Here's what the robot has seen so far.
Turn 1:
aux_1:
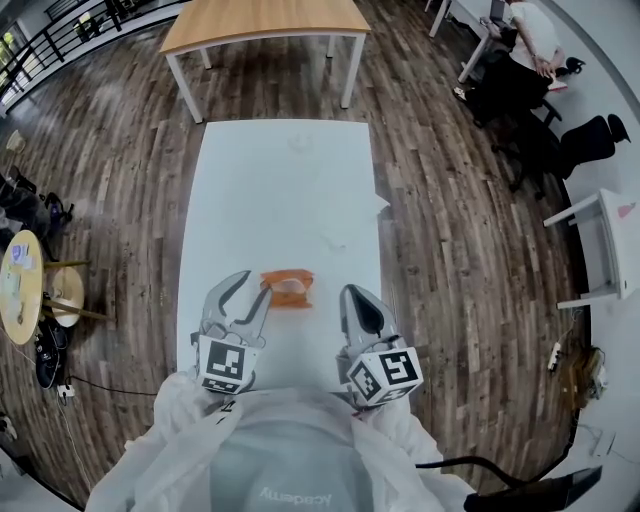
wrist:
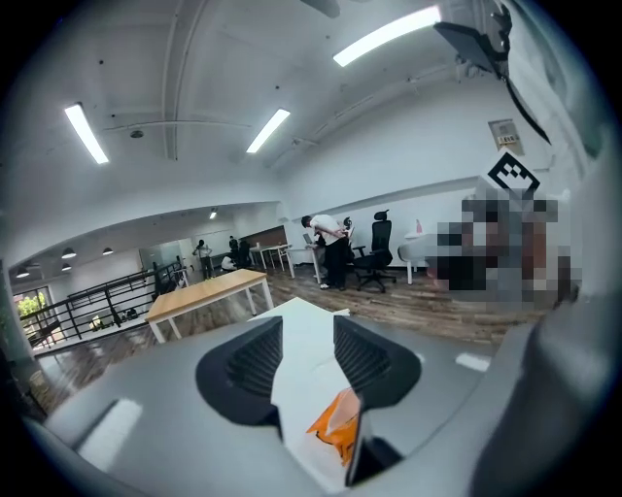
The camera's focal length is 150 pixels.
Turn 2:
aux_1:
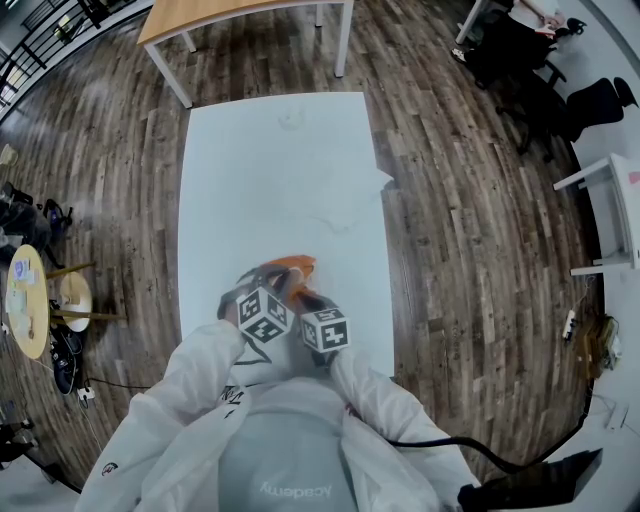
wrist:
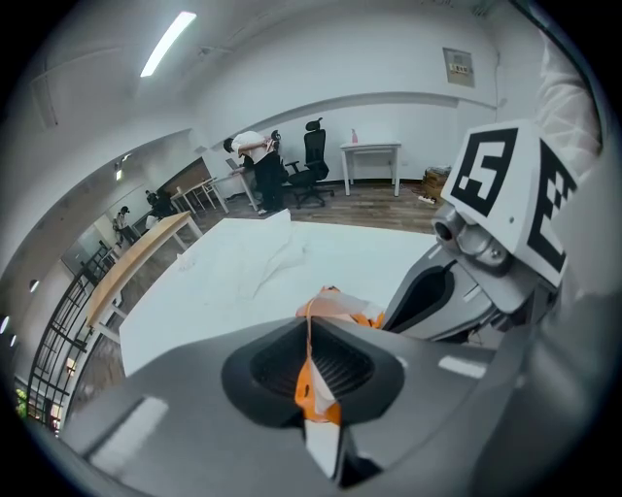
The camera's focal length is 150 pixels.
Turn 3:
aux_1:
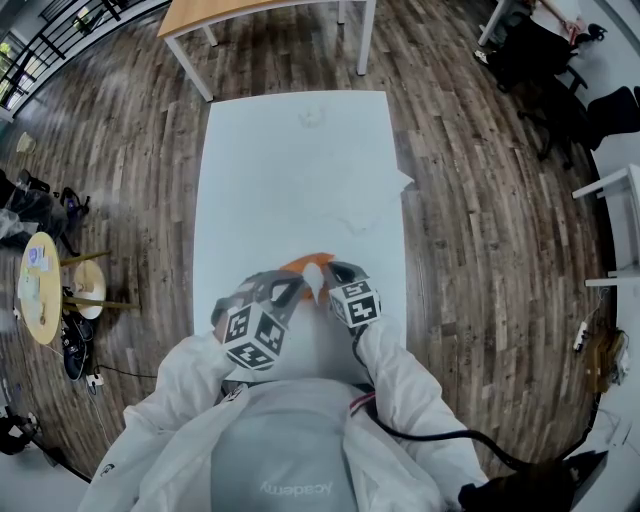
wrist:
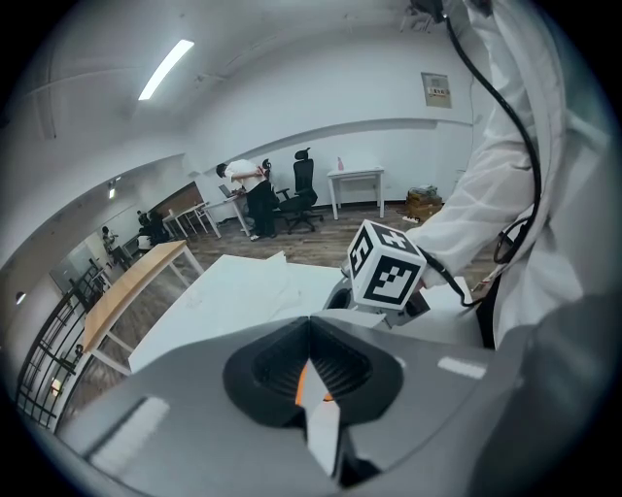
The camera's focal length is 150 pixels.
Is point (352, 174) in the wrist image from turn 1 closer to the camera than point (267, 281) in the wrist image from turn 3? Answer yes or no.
No
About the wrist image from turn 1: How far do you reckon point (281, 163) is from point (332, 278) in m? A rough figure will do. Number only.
2.9
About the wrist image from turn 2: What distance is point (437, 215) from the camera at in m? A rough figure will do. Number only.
0.1
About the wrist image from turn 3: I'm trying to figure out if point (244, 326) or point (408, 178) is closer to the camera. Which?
point (244, 326)
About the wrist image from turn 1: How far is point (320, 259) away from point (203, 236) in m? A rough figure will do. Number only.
3.9
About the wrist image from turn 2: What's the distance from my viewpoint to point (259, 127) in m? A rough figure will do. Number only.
1.9
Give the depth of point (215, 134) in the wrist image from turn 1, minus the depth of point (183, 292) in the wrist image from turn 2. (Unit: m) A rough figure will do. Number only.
1.6
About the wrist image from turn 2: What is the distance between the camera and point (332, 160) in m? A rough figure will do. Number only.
2.0
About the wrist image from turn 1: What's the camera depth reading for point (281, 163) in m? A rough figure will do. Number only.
3.2
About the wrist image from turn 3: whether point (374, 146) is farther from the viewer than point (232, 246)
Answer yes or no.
No
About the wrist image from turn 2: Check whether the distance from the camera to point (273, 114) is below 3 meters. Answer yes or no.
Yes
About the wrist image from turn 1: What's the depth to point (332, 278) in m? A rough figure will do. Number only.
2.1
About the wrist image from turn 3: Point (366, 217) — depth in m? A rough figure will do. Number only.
2.0
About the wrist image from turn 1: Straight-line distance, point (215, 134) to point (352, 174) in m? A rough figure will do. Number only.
2.5
